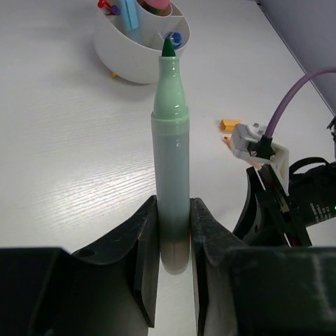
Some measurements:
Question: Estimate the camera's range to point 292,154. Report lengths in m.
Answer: Around 0.572 m

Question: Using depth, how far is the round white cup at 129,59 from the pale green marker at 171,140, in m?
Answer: Around 0.365 m

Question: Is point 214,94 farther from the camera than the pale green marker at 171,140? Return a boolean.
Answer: True

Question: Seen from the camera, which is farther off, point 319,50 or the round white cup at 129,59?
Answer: Point 319,50

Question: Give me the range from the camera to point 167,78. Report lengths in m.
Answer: Around 0.097 m

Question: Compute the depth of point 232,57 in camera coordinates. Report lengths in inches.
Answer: Around 25.2 in

